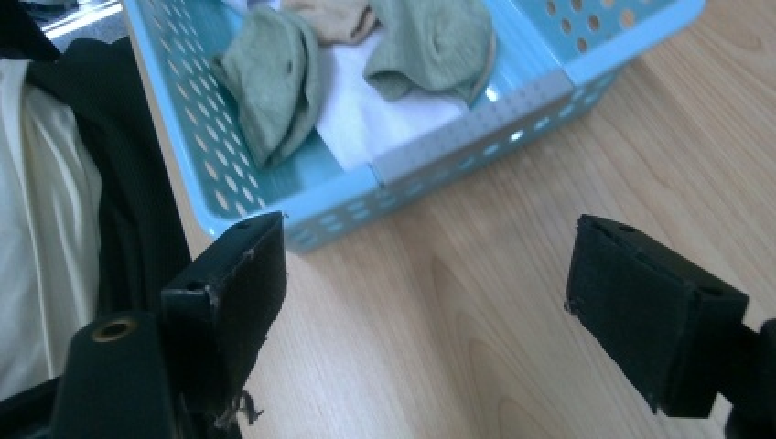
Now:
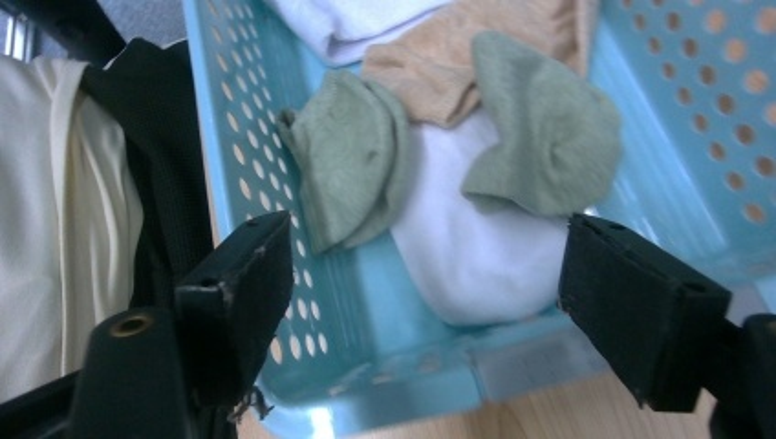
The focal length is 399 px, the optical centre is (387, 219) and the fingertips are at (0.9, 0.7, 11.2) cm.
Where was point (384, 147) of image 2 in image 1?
[297, 54]
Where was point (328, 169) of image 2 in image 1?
[258, 92]
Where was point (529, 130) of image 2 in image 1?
[415, 28]
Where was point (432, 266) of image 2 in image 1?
[354, 147]
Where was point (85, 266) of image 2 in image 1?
[50, 218]
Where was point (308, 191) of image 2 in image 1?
[245, 115]
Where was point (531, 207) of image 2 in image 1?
[423, 82]
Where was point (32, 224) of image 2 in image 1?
out of view
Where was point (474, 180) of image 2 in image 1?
[371, 63]
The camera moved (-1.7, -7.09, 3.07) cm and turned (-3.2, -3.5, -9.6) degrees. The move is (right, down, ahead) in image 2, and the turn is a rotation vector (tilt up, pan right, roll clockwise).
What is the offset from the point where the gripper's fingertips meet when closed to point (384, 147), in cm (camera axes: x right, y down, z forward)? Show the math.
Same point in image 1: (297, 54)
Lens distortion: small
With the camera's turn undone = (297, 54) rotated by (3.2, 3.5, 9.6) degrees = (351, 18)
Parallax in y = 18 - 147 = -129 px
Pixels from centre = 18 - 219 = -201 px
Depth = (focal length × move down - pixels from centre × move ahead) / parallax = (399 × (-7.09) - (-201) × 3.07) / (-129) = (-2828.91 - (-617.07)) / (-129) = -2211.84 / (-129) = 17.1 cm
Right of the camera = (x - centre x) × depth / focal length = (384 - 387) × 17.1 / 399 = -0.1 cm
Down from the camera = (y - centre y) × depth / focal length = (147 - 219) × 17.1 / 399 = -3.1 cm
Offset = (right, down, depth) - fingertips = (-0.1, -3.1, 17.1) - (0.9, 0.7, 11.2) = (-1.0, -3.8, 5.9) cm
Would closing now pinch that exact spot? no
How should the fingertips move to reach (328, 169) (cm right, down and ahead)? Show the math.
Same point in image 1: (258, 92)
Lens distortion: small
With the camera's turn undone = (258, 92) rotated by (3.2, 3.5, 9.6) degrees = (307, 51)
Parallax in y = 51 - 169 = -118 px
Pixels from centre = 51 - 219 = -168 px
Depth = (focal length × move down - pixels from centre × move ahead) / parallax = (399 × (-7.09) - (-168) × 3.07) / (-118) = (-2828.91 - (-515.76)) / (-118) = -2313.15 / (-118) = 19.6 cm
Right of the camera = (x - centre x) × depth / focal length = (328 - 387) × 19.6 / 399 = -2.9 cm
Down from the camera = (y - centre y) × depth / focal length = (169 - 219) × 19.6 / 399 = -2.5 cm
Offset = (right, down, depth) - fingertips = (-2.9, -2.5, 19.6) - (0.9, 0.7, 11.2) = (-3.8, -3.2, 8.4) cm
Would closing now pinch that exact spot? no
